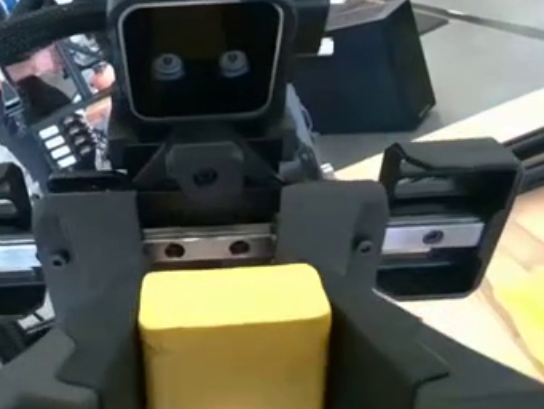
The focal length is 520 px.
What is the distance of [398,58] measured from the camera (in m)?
2.395

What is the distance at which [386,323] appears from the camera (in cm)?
7.8

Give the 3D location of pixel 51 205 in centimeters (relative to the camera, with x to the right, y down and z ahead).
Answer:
(-6.3, 0.0, 13.9)

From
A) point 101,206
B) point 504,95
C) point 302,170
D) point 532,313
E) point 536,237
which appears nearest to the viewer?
point 101,206

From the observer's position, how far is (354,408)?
0.078 metres

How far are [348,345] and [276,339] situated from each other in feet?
0.034

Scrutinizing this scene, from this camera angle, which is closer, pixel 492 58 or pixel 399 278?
pixel 399 278

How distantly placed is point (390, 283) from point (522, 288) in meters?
0.256

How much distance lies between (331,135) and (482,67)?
33.35 inches

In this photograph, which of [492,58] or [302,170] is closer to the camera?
[302,170]

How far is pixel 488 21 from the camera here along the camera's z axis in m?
3.383

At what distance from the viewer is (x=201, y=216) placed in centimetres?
14.9

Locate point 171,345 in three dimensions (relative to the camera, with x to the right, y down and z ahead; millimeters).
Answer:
(-15, 21, 76)

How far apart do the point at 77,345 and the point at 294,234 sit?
0.277 feet

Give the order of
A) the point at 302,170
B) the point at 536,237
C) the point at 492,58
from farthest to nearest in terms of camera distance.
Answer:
the point at 492,58 > the point at 536,237 > the point at 302,170

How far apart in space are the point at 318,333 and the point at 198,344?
1.9cm

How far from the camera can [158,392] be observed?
0.080 metres

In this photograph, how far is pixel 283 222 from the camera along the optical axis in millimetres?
144

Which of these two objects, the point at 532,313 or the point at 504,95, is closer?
the point at 532,313

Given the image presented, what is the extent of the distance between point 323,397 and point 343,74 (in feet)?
8.318

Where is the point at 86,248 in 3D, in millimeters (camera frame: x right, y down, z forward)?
(-53, 13, 140)

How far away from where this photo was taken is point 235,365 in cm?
8.0

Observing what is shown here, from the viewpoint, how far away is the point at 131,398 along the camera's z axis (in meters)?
0.071
